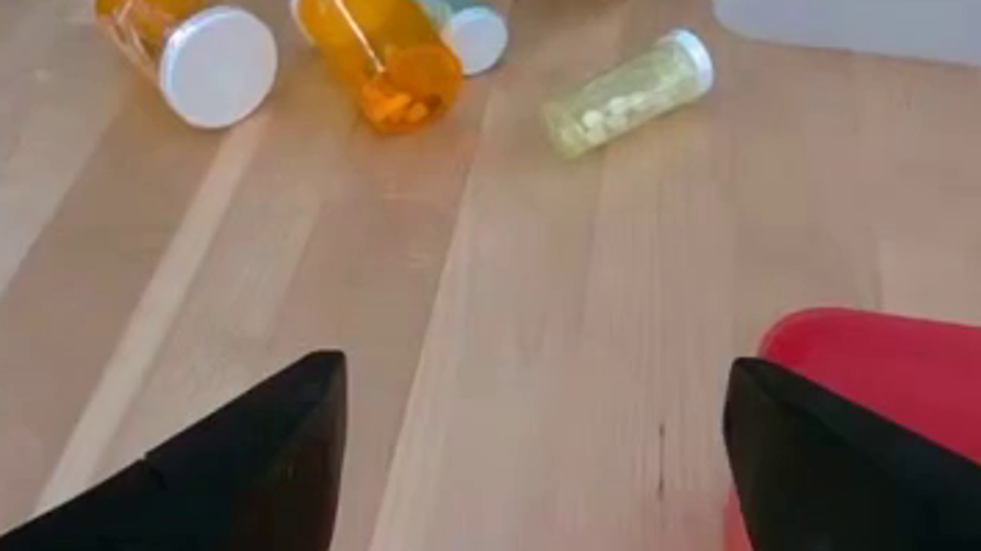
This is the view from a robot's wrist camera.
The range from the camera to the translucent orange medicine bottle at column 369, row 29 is 33 cm.
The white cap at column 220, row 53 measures 4 cm across.
